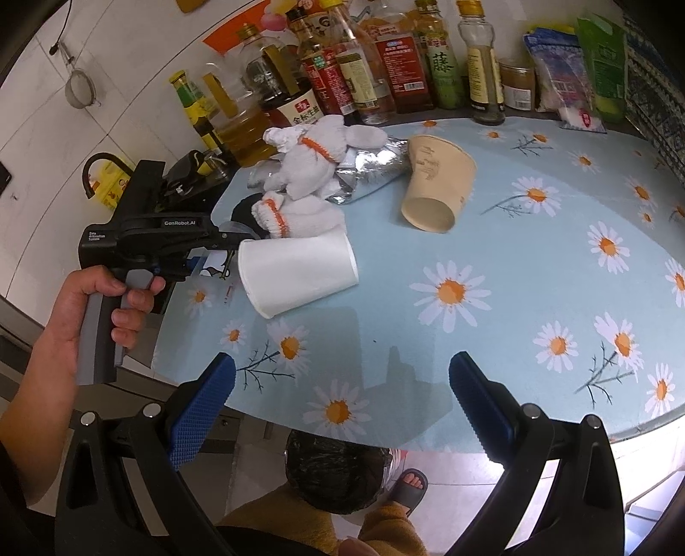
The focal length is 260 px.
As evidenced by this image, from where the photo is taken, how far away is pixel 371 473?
0.51 m

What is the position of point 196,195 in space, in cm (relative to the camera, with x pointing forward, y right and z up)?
(53.7, -34.1, 21.3)

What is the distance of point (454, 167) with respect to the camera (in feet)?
0.70

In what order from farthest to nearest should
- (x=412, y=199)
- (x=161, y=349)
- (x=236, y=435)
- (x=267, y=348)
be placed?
(x=236, y=435), (x=161, y=349), (x=267, y=348), (x=412, y=199)

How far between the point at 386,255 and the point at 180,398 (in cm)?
21.2

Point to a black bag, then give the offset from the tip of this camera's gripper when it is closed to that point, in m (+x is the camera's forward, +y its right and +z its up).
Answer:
[338,470], offset (0.420, -0.005, -0.440)

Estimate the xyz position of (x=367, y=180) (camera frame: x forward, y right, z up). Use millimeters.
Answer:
(277, 31, 116)

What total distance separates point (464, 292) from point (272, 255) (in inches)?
6.24

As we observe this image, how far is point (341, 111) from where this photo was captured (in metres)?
0.39

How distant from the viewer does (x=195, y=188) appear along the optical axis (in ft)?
1.82

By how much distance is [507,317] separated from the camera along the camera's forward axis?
0.575 ft

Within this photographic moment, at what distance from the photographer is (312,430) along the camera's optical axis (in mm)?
189

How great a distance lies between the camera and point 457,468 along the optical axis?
73.9 centimetres

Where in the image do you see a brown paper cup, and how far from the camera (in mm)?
(436,183), 202 mm

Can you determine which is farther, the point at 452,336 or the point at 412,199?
the point at 412,199

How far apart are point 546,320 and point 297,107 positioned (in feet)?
1.46

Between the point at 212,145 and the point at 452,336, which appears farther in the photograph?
the point at 212,145

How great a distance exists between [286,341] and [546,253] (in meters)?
0.26

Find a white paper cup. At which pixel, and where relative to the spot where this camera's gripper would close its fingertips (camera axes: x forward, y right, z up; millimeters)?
(299, 273), offset (75, -32, 45)

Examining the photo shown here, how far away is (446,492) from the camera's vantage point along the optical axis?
701 mm
